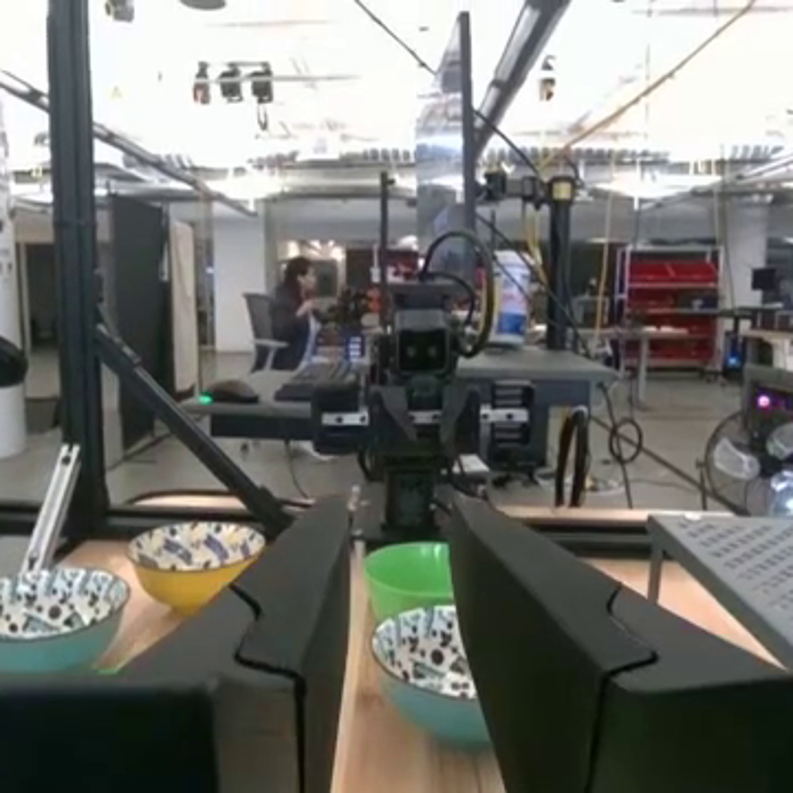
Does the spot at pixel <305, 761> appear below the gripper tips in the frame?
yes

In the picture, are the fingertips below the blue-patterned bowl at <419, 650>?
no

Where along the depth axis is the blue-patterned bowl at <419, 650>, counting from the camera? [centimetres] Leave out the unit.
48.5

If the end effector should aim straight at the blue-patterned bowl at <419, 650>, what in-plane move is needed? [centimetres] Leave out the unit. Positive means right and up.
[4.8, -27.3]

